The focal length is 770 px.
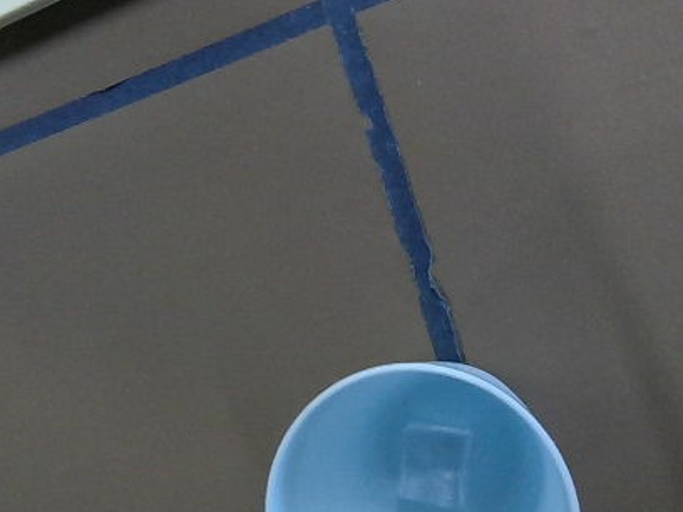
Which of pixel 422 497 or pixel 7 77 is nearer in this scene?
pixel 422 497

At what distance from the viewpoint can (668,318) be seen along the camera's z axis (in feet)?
0.83

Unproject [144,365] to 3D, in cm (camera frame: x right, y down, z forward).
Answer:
(-7.4, 4.1, 29.5)

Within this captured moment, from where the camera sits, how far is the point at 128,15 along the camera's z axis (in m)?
0.30

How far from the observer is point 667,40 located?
0.25m

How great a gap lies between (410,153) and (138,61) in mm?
113

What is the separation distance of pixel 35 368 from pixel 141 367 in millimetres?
45

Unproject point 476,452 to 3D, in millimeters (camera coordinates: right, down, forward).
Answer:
(45, 65, 257)

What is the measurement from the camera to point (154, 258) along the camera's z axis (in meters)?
0.29

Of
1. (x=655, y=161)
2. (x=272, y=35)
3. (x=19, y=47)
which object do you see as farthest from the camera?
(x=19, y=47)

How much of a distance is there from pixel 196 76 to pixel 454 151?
0.10 metres

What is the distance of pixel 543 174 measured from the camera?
0.26 m

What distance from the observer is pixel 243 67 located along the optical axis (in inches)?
11.29

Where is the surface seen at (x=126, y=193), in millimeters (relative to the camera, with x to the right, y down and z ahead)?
(-83, -24, 297)

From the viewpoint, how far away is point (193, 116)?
0.955 ft

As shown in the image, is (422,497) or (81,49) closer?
(422,497)

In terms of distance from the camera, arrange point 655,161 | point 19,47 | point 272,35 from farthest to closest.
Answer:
1. point 19,47
2. point 272,35
3. point 655,161

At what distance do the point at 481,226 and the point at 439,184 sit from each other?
0.068 feet

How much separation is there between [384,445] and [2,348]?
0.522 ft

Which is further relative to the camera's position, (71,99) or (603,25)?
(71,99)

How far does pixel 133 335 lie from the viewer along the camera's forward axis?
0.30 m

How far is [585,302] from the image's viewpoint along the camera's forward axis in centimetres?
25.9

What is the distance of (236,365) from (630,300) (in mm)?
140
